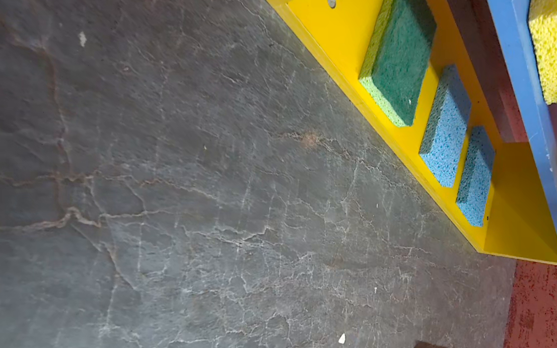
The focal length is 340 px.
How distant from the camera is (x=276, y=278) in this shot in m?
0.247

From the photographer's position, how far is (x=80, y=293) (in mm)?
177

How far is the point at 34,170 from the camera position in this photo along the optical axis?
6.60 inches

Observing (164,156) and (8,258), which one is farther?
(164,156)

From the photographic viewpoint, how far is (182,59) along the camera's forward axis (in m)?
0.205

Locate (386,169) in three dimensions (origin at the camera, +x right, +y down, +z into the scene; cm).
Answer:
(11.0, -0.4, 33.4)

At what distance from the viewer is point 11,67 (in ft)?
0.539

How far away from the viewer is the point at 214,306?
0.217 metres

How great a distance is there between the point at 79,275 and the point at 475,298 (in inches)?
22.50

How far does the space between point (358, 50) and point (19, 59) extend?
21.0cm

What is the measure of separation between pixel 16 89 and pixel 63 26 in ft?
0.103

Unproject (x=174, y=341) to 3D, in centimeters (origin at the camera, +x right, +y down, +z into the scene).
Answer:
(-5.5, 8.8, 20.2)

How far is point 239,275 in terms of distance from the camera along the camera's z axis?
228 mm

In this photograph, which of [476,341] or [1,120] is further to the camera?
[476,341]

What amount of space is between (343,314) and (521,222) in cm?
38.7

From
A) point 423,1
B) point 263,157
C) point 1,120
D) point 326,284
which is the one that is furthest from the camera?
point 423,1

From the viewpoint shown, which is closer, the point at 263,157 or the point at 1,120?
the point at 1,120

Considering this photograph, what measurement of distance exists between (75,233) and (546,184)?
0.348m

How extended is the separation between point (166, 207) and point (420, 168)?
10.53 inches

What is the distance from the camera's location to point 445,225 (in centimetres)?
43.2

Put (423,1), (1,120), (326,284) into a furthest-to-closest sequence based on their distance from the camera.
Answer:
(423,1)
(326,284)
(1,120)

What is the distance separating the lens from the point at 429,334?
0.405 metres

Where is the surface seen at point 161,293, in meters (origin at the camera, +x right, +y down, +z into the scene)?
(-0.060, 0.061, 0.198)
